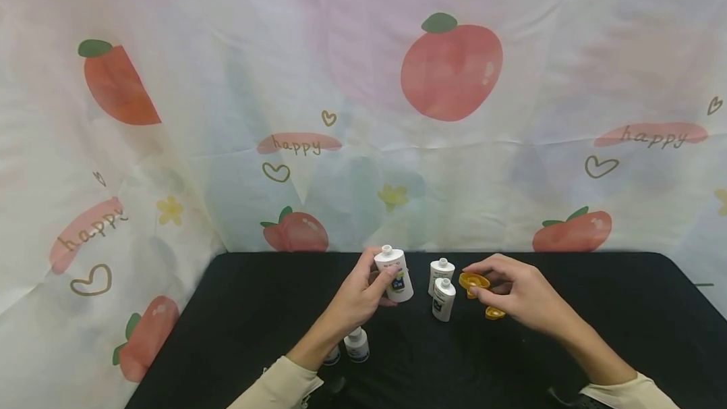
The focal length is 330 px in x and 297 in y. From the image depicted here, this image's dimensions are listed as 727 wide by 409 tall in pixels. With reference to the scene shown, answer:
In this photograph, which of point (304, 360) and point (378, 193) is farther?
point (378, 193)

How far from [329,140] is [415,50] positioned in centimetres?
21.9

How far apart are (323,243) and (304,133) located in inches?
11.84

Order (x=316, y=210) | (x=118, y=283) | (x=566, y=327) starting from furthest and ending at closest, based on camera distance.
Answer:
(x=316, y=210), (x=118, y=283), (x=566, y=327)

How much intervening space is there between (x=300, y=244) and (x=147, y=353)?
0.353 m

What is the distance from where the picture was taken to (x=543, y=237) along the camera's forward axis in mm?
687

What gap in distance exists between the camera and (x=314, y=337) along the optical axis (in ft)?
1.345

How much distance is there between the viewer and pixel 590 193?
614 mm

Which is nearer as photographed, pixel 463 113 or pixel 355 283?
pixel 355 283

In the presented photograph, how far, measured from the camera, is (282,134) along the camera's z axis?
0.588m

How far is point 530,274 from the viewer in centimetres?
42.2

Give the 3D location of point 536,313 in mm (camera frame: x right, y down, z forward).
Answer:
(213, 149, 397)

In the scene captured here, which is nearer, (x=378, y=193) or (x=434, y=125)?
(x=434, y=125)

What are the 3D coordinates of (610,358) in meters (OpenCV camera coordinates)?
(0.273, 0.189, 0.354)

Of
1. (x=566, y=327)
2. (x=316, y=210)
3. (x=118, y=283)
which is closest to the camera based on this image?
(x=566, y=327)

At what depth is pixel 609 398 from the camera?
34.7 centimetres

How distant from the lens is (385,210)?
2.187 feet

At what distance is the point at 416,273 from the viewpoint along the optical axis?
2.256ft

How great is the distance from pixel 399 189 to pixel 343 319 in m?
0.304

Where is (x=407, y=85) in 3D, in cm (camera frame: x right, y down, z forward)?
(6.6, -20.1, 49.5)

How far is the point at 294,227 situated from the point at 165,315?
301 millimetres

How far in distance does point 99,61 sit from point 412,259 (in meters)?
0.699

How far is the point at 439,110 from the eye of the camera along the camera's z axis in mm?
519
